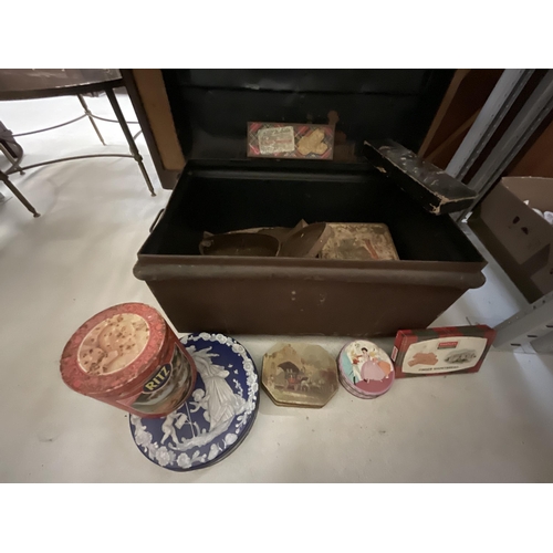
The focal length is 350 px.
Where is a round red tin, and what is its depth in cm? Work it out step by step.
Position in the image: (129, 362)
Endpoints: (69, 341), (194, 384)
Span in the image = √((194 − 69)² + (384 − 341)²) = 132 px
True span ≈ 18.0 cm
Distance = focal length × true span / span in the image = 350 × 18.0 / 132 = 47.7 cm
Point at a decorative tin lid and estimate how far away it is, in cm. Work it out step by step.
Position in the image: (205, 408)
Endpoints: (165, 467), (244, 350)
Span in the image = √((244 − 165)² + (467 − 350)²) = 141 px
True span ≈ 24.3 cm
Distance = focal length × true span / span in the image = 350 × 24.3 / 141 = 60.3 cm
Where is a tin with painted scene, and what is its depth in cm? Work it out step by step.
Position in the image: (300, 375)
Endpoints: (263, 367), (337, 383)
Span in the image = √((337 − 263)² + (383 − 367)²) = 76 px
True span ≈ 14.5 cm
Distance = focal length × true span / span in the image = 350 × 14.5 / 76 = 66.8 cm
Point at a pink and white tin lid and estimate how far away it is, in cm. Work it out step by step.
Position in the image: (365, 369)
Endpoints: (346, 344), (384, 393)
Span in the image = √((384 − 346)² + (393 − 344)²) = 62 px
True span ≈ 11.8 cm
Distance = focal length × true span / span in the image = 350 × 11.8 / 62 = 66.6 cm
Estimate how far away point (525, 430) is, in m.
0.642
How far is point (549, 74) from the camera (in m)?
0.689
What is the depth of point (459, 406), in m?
0.665
